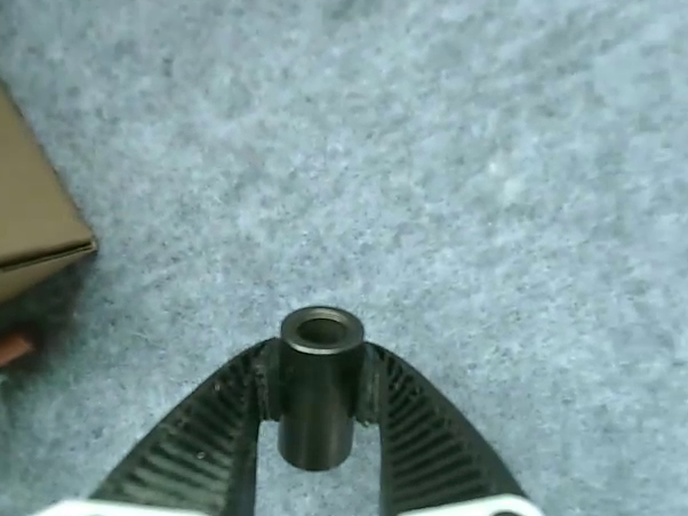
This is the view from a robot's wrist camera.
camera range to the spot at (x=114, y=341) - 161 mm
the upright black sleeve at (x=319, y=387) z-depth - 110 mm
the spot at (x=399, y=138) depth estimate - 136 mm
measured distance the spot at (x=429, y=321) to the upright black sleeve at (x=319, y=387) - 45 mm
the spot at (x=429, y=321) camera depth - 143 mm
viewer distance to the spot at (x=16, y=13) - 147 mm
the spot at (x=417, y=67) z distance from camera - 132 mm
depth reading for the spot at (x=124, y=499) - 77 mm
